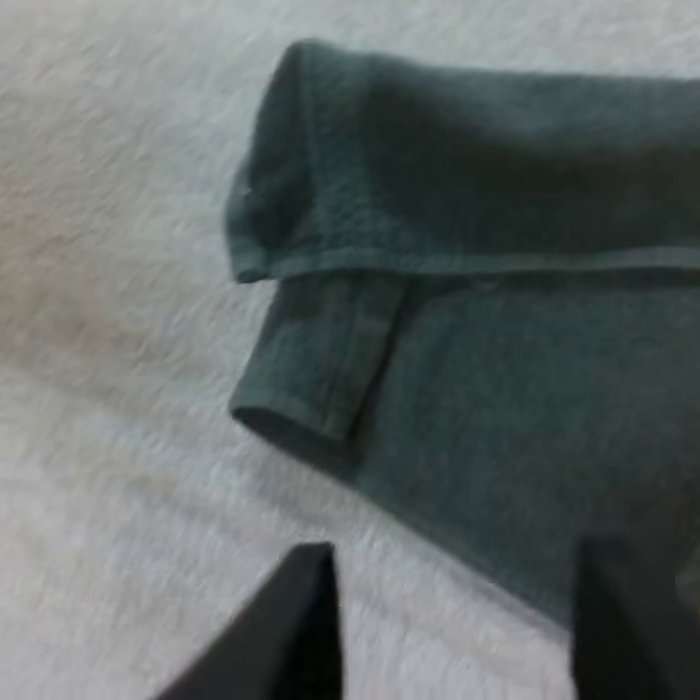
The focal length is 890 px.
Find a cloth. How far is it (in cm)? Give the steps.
Position in the image: (565, 302)
Opposite edges: (514, 593), (558, 77)
Span in the image = sqrt((558 - 514)^2 + (593 - 77)^2) = 518 px
True span: about 21.4 cm
Distance = focal length * true span / span in the image = 890 * 21.4 / 518 = 36.8 cm
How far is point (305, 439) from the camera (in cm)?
39.5
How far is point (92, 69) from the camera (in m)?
0.499
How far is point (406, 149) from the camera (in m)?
0.372
